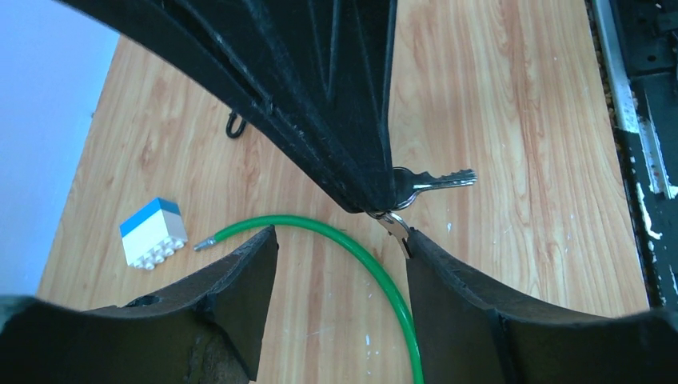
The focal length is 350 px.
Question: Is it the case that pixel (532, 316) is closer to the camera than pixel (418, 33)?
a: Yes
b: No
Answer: a: Yes

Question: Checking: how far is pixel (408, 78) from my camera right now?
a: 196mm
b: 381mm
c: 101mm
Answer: b: 381mm

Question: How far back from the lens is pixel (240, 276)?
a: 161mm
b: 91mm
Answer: b: 91mm

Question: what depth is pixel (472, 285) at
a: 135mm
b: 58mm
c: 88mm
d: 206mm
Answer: c: 88mm

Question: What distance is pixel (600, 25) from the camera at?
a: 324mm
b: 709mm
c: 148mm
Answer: a: 324mm

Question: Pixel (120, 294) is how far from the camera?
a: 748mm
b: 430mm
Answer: b: 430mm

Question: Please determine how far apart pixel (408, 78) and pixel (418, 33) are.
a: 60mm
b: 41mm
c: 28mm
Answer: a: 60mm

